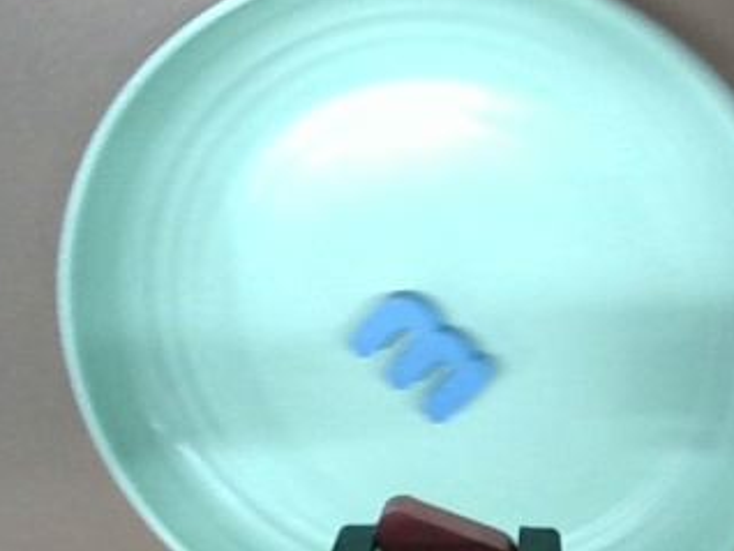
Depth reading at pixel (x=135, y=210)?
Answer: 25.4 cm
I need the actual distance from pixel (x=439, y=321) to pixel (x=513, y=254), not the on-screen one.
Answer: 2.8 cm
Relative to the camera, is pixel (x=425, y=526) nearer than pixel (x=478, y=370)? (yes/no)
Answer: Yes
How far is pixel (x=675, y=141) from me, looking through this camera?
Answer: 21.1 cm
Is the distance from the camera to pixel (x=513, y=254) smaller than the distance from the camera to pixel (x=289, y=522)? (yes/no)
Answer: Yes
From where this photo was taken, how far away is pixel (x=439, y=321)?
Answer: 25.0 cm
